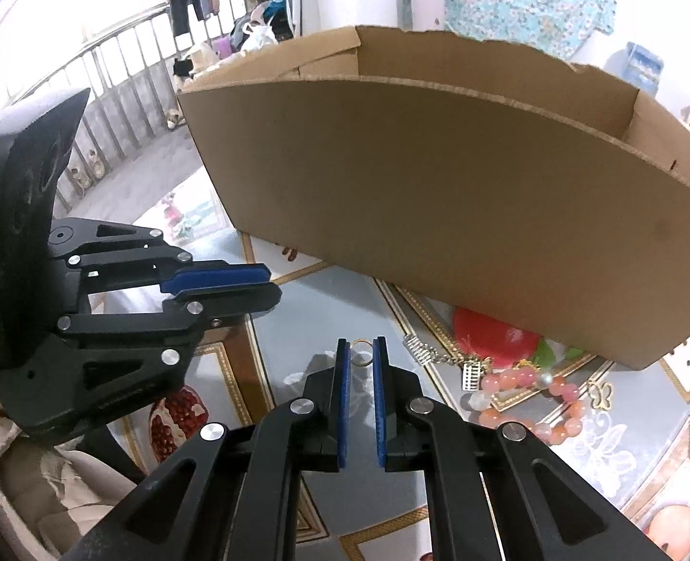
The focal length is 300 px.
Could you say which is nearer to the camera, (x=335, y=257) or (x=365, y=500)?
(x=365, y=500)

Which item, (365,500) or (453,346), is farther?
(453,346)

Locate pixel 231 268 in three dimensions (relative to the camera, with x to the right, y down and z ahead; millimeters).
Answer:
(-60, -6, 148)

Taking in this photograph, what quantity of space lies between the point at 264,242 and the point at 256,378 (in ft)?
0.323

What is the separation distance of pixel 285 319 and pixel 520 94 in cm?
29.5

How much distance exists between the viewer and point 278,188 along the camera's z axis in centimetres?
14.3

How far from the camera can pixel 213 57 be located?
1.129 meters

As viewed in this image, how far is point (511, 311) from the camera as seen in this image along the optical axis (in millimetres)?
129

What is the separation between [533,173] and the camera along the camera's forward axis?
0.238 ft

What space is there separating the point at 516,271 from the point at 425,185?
0.053 meters

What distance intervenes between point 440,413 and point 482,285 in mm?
72

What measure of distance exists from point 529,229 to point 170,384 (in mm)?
143

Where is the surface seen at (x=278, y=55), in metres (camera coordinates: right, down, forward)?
(-0.053, -0.169, 0.171)

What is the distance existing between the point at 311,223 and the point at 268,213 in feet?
0.104

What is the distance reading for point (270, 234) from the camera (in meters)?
0.186

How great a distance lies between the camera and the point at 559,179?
6.8 centimetres

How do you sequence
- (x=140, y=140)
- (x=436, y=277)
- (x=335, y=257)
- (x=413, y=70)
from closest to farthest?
1. (x=436, y=277)
2. (x=335, y=257)
3. (x=413, y=70)
4. (x=140, y=140)

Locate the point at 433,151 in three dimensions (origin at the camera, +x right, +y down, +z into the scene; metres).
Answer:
(0.028, -0.042, 0.087)

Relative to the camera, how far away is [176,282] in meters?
0.130

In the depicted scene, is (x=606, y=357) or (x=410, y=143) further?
(x=606, y=357)

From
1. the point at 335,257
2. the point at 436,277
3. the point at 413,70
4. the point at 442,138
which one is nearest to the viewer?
the point at 442,138

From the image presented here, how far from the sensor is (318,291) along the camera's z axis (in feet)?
0.561

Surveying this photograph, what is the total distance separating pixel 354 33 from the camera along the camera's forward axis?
22.5cm
